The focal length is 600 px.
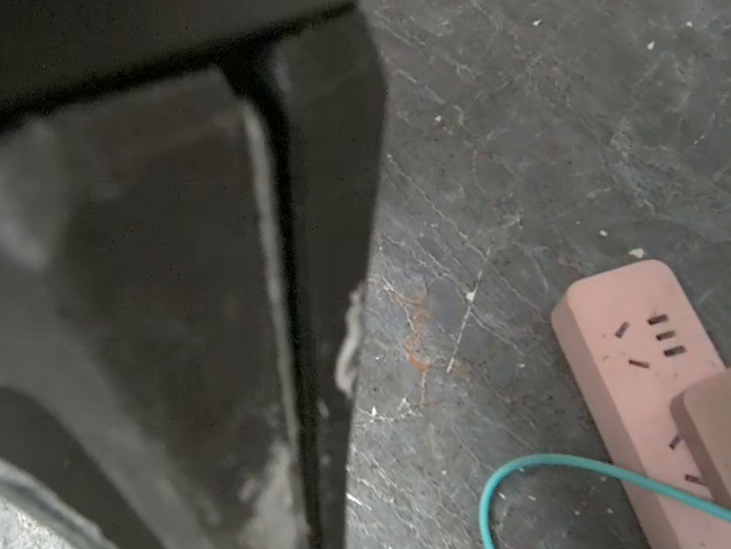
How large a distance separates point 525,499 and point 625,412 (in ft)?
0.166

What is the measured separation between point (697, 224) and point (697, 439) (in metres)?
0.116

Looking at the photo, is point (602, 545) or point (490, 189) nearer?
point (602, 545)

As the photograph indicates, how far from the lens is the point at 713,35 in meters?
0.349

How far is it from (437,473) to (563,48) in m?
0.222

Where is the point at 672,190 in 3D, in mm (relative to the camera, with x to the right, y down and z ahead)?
(142, -36, 311)

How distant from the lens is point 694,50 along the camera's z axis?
1.132 ft

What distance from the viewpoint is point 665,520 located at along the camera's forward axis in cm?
22.7

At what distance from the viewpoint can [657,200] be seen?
1.013 feet

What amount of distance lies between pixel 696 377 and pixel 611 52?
17.4 centimetres

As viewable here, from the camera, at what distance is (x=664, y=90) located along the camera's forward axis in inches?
13.16

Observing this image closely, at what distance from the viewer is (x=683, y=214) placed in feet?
1.007

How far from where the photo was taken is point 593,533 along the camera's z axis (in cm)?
24.8

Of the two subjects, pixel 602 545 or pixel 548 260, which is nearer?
pixel 602 545

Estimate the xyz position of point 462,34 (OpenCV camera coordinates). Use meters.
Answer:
(0.049, -0.122, 0.346)

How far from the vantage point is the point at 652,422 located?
23.8 centimetres

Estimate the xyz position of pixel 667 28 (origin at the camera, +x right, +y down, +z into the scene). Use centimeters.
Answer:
(15.5, -12.0, 35.0)

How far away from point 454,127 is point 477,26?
0.064 meters

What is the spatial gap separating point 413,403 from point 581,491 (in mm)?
74

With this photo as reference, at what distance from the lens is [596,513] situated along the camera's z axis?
251 millimetres
